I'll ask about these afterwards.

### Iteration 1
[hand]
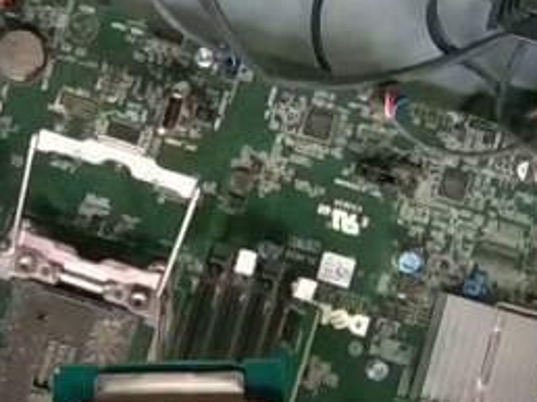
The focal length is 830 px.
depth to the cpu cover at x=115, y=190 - 0.326 metres.

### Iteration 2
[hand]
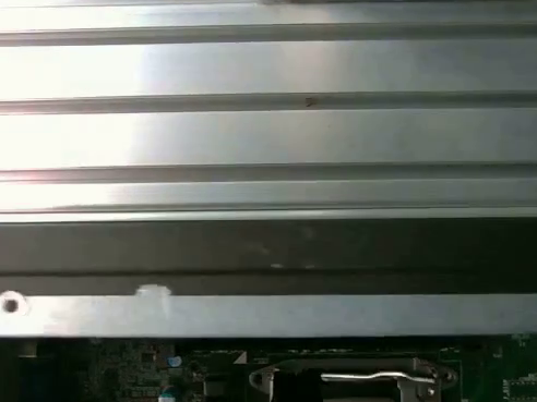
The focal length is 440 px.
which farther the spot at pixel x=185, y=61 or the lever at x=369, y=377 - The spot at pixel x=185, y=61.
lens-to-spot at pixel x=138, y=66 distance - 0.251 metres.

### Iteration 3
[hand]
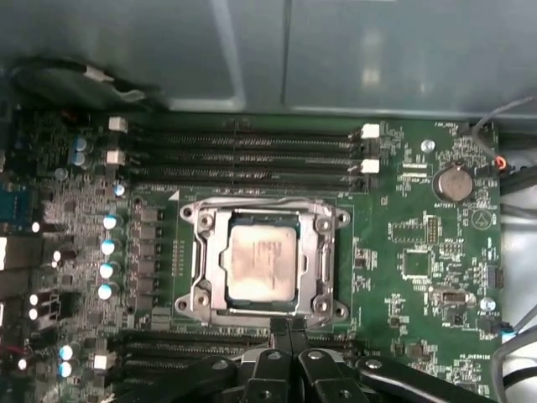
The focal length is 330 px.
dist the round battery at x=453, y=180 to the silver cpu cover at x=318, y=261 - 0.094 metres.
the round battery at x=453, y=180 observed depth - 0.196 metres.
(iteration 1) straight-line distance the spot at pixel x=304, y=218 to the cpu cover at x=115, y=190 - 0.076 metres.

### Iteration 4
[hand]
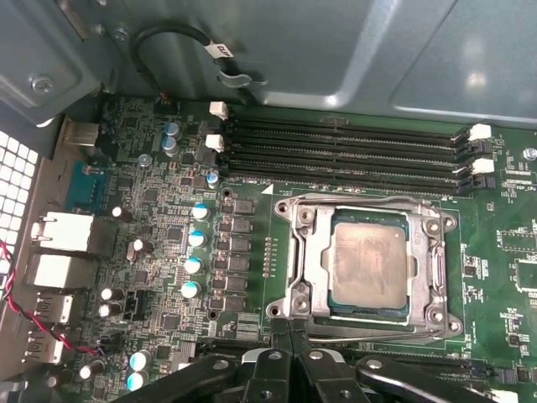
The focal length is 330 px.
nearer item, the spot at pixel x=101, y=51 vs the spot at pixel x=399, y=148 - The spot at pixel x=101, y=51.
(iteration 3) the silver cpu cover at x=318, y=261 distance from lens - 0.194 metres.
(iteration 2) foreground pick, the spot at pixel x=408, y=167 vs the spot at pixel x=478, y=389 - The spot at pixel x=478, y=389.
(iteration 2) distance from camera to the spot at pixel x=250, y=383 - 0.210 metres.
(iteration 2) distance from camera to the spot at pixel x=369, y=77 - 0.248 metres.
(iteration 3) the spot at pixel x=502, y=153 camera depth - 0.218 metres.
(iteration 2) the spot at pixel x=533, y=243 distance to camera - 0.068 metres.
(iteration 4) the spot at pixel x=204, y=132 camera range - 0.184 metres.
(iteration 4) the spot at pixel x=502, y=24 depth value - 0.133 metres.
